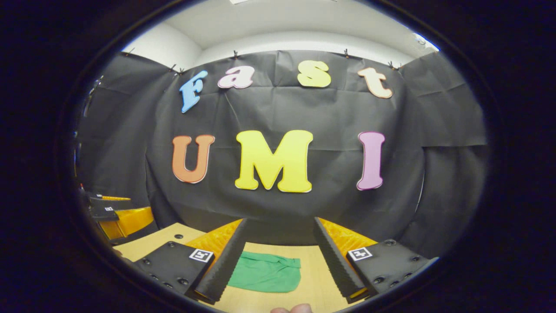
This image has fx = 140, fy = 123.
| depth at the point at (276, 92) | 67.1 centimetres |
| camera distance the point at (190, 147) minus the point at (385, 171) | 10.9 centimetres |
| the point at (219, 234) range from camera | 10.1 centimetres |
| viewer distance to the point at (189, 206) | 61.8 centimetres |
| the point at (190, 147) / the point at (189, 206) distance | 36.9 centimetres |
